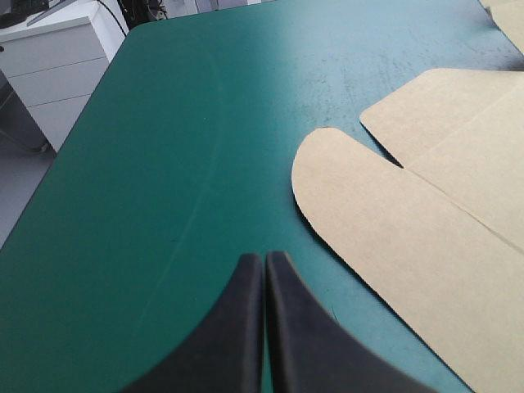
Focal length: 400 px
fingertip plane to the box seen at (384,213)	191 millimeters
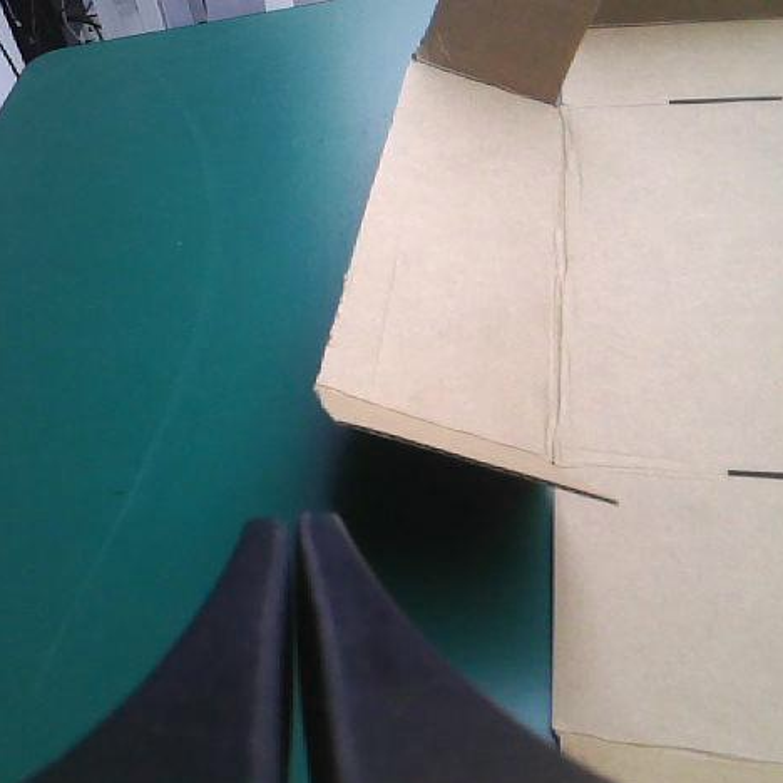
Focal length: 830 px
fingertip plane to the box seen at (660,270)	266 millimeters
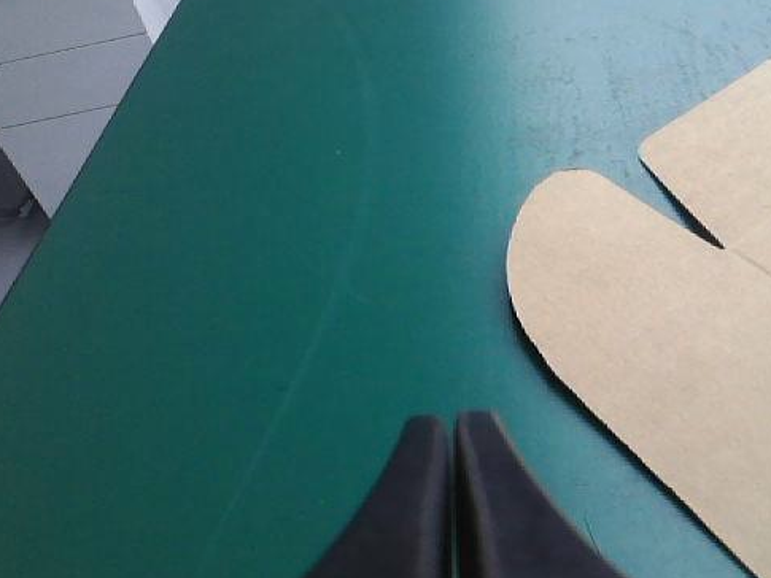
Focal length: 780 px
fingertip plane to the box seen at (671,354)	183 millimeters
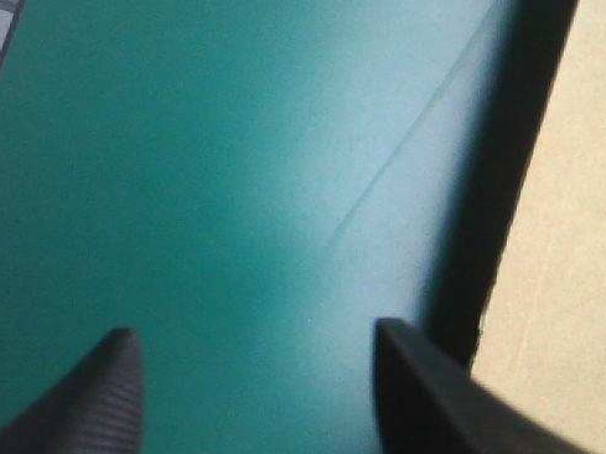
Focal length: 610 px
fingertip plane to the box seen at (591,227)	128 millimeters
